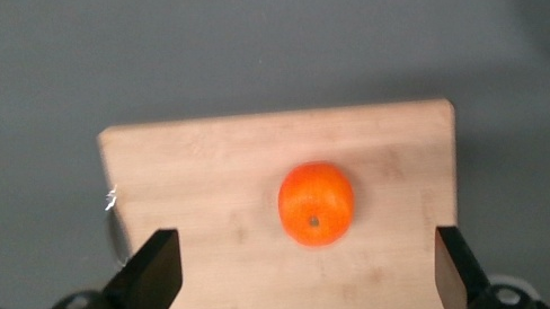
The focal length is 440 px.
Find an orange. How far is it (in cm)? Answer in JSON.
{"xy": [315, 193], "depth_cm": 36.6}
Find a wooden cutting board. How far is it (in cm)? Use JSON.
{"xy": [204, 178], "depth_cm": 42.2}
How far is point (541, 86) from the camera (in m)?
0.40
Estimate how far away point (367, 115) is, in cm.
40.1
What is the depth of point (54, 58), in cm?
40.6
